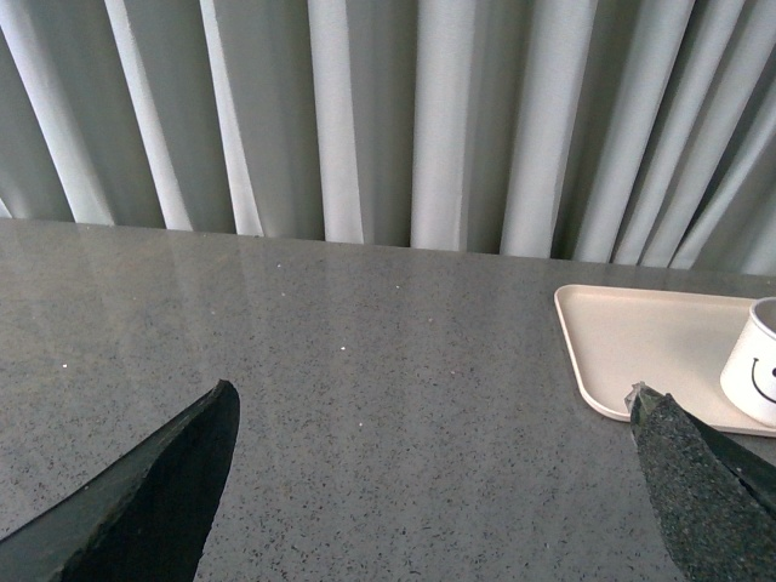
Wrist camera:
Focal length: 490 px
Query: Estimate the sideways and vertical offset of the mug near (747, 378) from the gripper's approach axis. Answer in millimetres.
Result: right 307 millimetres and down 201 millimetres
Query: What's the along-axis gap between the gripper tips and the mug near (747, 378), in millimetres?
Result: 250 millimetres
